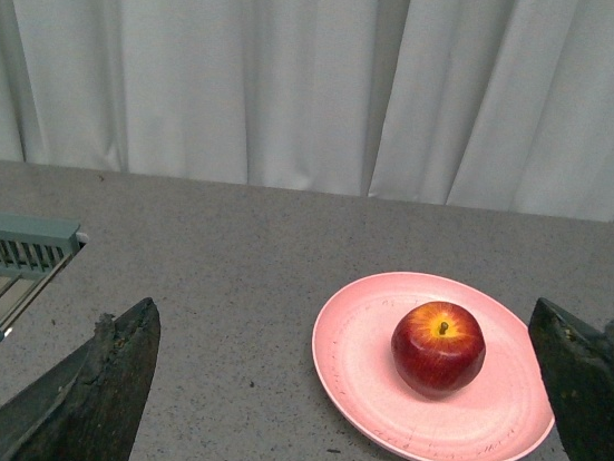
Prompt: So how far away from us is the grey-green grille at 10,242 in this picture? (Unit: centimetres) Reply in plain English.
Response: The scene depth at the grey-green grille at 10,242 is 61.2 centimeters.

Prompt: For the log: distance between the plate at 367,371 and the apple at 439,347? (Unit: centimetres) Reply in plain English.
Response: The plate at 367,371 and the apple at 439,347 sit about 8.5 centimeters from each other.

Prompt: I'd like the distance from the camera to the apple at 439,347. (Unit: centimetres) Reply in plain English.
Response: From the lens, the apple at 439,347 is about 37.5 centimeters away.

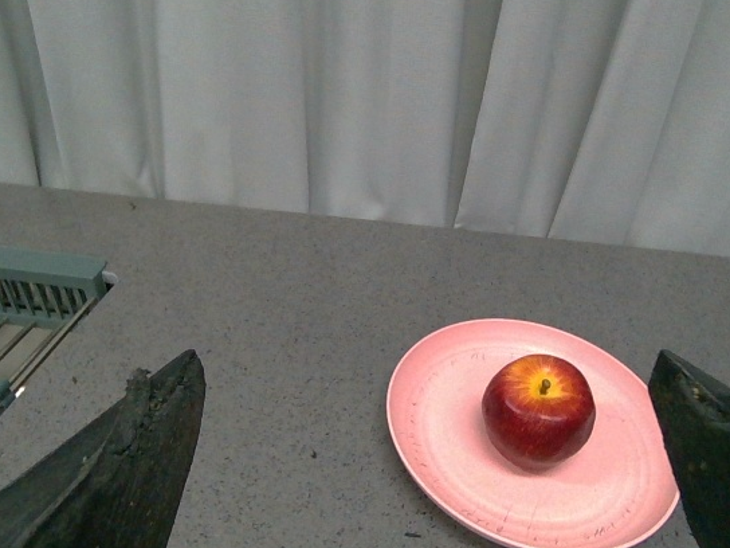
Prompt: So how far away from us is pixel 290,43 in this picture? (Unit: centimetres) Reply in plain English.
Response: The scene depth at pixel 290,43 is 62.0 centimeters.

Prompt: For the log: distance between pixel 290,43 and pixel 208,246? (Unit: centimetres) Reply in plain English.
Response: Pixel 290,43 and pixel 208,246 sit about 26.1 centimeters from each other.

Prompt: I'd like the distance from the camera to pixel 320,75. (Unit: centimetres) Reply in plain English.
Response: From the lens, pixel 320,75 is about 64.5 centimeters away.

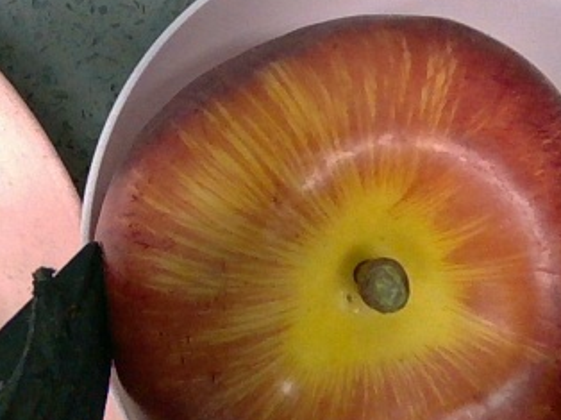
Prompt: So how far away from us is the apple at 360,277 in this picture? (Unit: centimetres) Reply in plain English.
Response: The scene depth at the apple at 360,277 is 8.7 centimeters.

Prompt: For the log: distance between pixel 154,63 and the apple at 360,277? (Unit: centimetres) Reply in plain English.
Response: Pixel 154,63 and the apple at 360,277 sit about 6.2 centimeters from each other.

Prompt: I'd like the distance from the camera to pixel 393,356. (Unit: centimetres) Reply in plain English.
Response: From the lens, pixel 393,356 is about 8.8 centimeters away.

